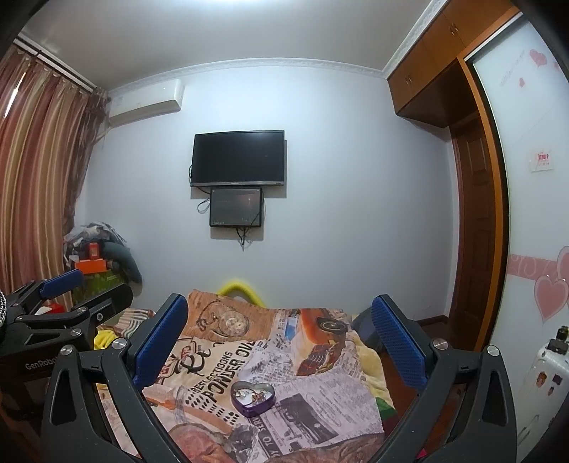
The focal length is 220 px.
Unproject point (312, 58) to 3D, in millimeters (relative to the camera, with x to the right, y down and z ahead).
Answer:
(334, -1690, 1586)

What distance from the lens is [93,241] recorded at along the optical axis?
4.129 feet

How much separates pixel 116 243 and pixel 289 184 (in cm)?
151.8

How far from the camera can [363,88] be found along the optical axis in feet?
5.345

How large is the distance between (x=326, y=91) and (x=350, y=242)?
1350 millimetres

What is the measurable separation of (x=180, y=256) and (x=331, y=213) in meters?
1.265

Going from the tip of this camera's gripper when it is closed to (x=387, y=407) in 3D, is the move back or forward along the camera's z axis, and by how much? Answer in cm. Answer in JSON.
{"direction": "forward", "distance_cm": 20.2}

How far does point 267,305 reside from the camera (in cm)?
169.0

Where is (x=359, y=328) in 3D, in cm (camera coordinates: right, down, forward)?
(63.0, 70.7, 149.1)

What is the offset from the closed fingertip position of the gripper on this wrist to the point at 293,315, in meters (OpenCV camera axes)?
(0.079, 0.361, 0.921)

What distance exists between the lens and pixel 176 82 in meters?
1.480

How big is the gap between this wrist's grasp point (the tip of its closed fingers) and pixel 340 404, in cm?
44.2

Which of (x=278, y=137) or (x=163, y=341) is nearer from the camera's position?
(x=163, y=341)

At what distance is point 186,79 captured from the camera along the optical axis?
1.612 metres

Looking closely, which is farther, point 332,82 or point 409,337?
point 332,82

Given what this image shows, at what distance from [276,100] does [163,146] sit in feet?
3.486

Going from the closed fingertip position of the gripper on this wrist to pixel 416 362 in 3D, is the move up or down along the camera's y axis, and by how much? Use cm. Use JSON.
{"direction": "down", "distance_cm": 2.2}

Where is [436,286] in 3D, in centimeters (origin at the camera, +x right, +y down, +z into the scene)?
(156.6, 49.8, 170.3)

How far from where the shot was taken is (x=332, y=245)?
1677 millimetres

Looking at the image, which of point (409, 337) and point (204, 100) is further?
point (204, 100)

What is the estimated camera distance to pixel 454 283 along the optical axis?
1.612 m

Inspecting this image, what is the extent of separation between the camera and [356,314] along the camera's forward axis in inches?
66.92

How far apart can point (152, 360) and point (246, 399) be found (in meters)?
0.435

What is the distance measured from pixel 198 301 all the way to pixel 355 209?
4.383 feet

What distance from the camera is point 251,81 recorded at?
162.5 cm
